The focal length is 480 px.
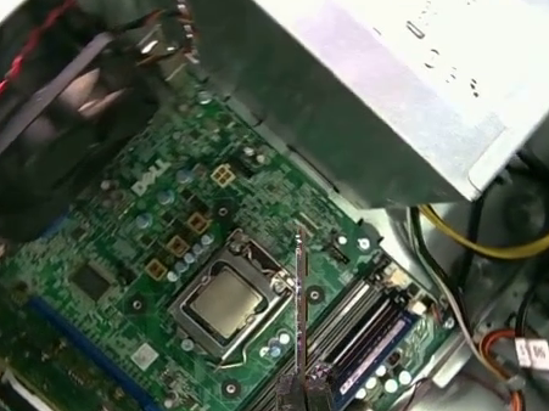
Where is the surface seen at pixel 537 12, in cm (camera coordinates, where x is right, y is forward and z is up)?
(8.8, 16.0, 6.5)

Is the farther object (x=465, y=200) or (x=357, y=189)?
(x=357, y=189)

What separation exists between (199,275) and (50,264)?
8.9 centimetres

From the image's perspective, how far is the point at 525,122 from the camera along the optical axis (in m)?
0.16

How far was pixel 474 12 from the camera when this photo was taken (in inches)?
6.24

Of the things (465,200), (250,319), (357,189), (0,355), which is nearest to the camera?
(465,200)

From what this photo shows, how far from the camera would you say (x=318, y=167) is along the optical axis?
29.3 cm

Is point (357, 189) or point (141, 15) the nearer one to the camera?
point (141, 15)

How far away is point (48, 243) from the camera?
28.4 centimetres

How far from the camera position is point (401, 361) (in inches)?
11.61

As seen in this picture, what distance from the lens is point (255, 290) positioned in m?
0.29

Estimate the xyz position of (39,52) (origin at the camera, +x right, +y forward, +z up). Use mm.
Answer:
(-72, 146, 47)

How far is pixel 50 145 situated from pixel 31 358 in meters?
0.11

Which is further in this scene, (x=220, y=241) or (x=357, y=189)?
(x=220, y=241)

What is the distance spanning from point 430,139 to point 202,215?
0.546 feet

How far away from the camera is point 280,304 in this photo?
0.29 meters

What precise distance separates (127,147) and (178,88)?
0.155 feet

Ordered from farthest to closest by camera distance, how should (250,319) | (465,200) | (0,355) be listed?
(250,319)
(0,355)
(465,200)

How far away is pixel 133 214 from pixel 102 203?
0.02 m

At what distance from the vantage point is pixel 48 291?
0.932ft

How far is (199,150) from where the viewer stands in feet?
0.96

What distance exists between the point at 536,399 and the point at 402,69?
223mm

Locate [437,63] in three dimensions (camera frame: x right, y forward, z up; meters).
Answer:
(0.053, 0.157, 0.046)
